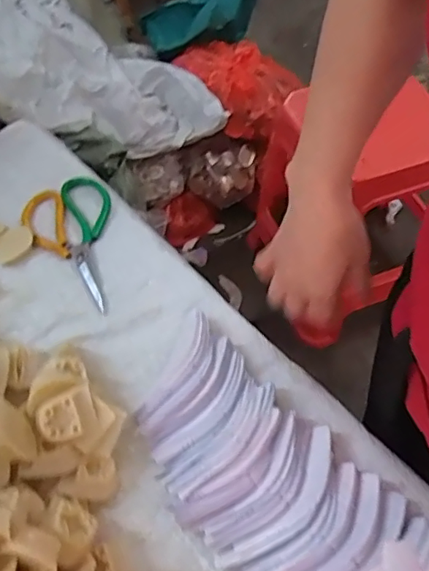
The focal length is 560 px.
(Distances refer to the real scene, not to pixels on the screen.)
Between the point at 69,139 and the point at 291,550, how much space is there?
97.3 centimetres

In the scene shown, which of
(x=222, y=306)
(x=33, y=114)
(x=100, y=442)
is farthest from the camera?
(x=33, y=114)

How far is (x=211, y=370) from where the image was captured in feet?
1.612

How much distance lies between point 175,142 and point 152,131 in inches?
2.49

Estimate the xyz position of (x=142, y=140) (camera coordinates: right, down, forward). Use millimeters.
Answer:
(-175, -356, 1351)

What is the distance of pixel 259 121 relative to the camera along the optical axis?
4.765 ft

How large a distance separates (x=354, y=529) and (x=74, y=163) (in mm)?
544

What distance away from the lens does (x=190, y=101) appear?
4.602 feet

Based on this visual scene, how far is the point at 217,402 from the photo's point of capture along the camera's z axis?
0.472 metres

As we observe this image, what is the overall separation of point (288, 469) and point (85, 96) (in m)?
1.089

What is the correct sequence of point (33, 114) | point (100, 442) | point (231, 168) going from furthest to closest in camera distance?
1. point (231, 168)
2. point (33, 114)
3. point (100, 442)

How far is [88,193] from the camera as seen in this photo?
66.5cm

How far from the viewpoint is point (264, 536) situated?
41.0 cm

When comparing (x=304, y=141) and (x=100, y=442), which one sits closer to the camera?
(x=304, y=141)

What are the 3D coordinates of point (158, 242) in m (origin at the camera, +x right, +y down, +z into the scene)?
(-0.064, -0.049, 0.629)

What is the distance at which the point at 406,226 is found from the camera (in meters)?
1.526

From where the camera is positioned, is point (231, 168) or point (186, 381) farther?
point (231, 168)

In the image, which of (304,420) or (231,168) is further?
(231,168)

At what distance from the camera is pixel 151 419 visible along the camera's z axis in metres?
0.477

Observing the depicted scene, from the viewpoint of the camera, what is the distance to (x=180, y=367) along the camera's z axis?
49.8cm

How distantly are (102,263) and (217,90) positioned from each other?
38.42 inches

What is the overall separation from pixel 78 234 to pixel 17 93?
0.771 metres

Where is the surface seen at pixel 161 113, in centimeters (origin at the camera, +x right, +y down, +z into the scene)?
(-13.5, -43.7, 139.7)
